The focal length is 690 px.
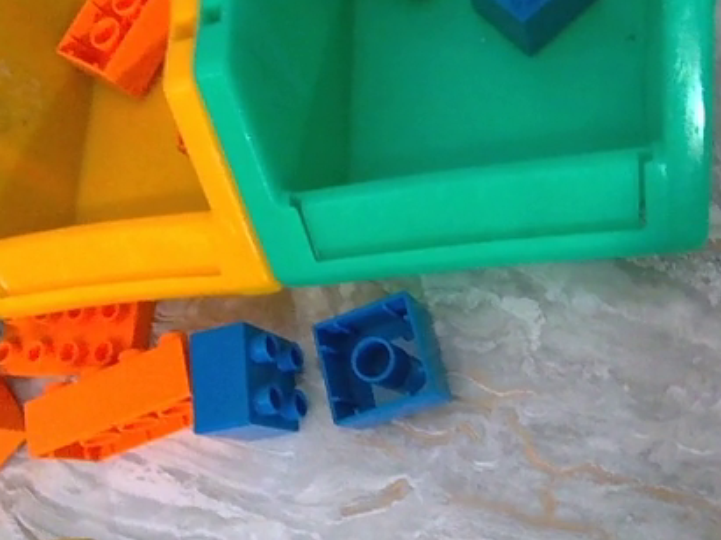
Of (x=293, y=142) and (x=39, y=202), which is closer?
(x=293, y=142)

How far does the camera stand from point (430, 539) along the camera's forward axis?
19.8 centimetres

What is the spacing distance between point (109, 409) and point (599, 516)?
0.497 feet

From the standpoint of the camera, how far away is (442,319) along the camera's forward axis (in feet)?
0.713

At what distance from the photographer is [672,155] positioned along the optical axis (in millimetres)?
155

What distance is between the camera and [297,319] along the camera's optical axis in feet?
0.781

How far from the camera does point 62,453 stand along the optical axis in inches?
9.12

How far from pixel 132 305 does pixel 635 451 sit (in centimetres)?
17.9

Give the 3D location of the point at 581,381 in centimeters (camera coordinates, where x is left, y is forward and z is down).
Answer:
(-6.5, 19.5, 3.3)

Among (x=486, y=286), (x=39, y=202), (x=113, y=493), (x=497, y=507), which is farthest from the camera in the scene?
(x=39, y=202)

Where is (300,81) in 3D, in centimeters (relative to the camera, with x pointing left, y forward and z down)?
(1.8, 21.3, -5.7)

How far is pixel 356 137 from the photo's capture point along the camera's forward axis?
0.803 feet

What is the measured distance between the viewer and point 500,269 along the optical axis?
0.705ft

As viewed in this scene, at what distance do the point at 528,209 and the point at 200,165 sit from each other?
89mm

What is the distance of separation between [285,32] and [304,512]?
147mm

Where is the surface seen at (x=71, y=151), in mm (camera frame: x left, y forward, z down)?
(117, 289, -48)

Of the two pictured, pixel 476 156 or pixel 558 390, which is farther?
pixel 476 156

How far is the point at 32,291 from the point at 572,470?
18.6cm

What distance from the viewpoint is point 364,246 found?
0.634ft

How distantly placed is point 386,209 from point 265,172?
3.4 centimetres

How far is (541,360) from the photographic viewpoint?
0.201m

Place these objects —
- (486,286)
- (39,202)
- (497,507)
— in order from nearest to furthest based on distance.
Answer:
(497,507) < (486,286) < (39,202)
